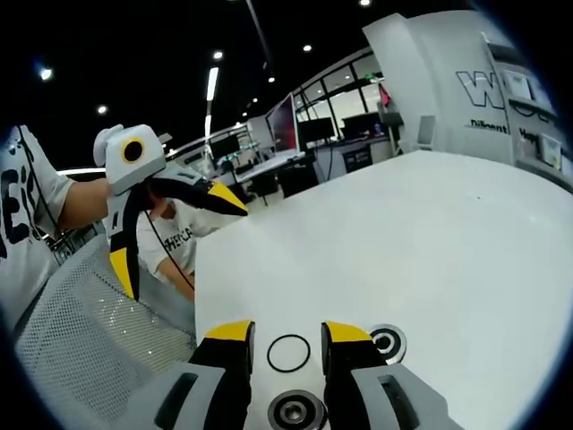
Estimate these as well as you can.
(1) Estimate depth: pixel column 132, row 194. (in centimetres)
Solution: approximately 15.8 cm
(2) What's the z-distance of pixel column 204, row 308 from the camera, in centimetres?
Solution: approximately 24.5 cm
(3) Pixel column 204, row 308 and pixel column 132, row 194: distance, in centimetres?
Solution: approximately 18.7 cm
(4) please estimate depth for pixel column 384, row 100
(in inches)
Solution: approximately 67.9 in
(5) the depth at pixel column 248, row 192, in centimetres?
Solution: approximately 356.6 cm
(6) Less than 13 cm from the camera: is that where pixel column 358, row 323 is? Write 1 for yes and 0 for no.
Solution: 0
